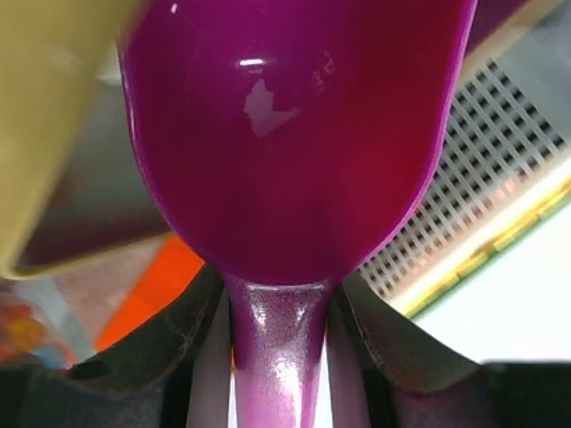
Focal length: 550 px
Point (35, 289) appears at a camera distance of 24 cm.
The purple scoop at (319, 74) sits 10 cm from the camera.
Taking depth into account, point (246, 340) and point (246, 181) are 4 cm apart.
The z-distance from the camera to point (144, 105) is 10 cm.
